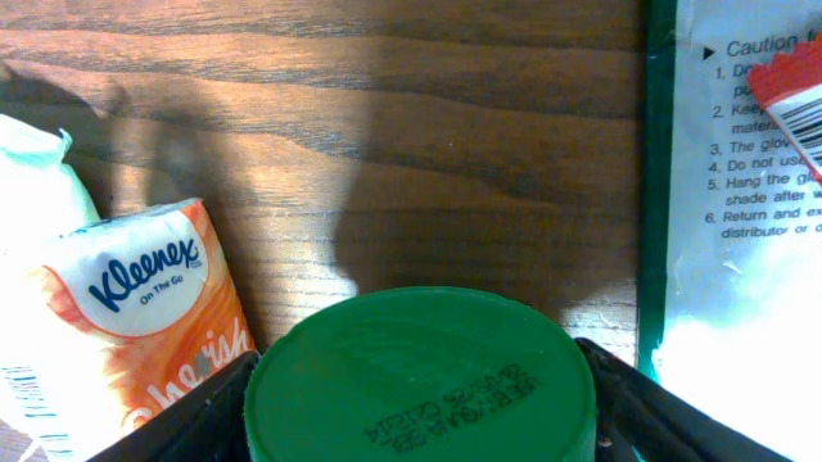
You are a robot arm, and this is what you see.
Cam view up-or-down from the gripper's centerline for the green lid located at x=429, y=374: up
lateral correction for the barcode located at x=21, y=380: left
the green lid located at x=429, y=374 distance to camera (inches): 2.9
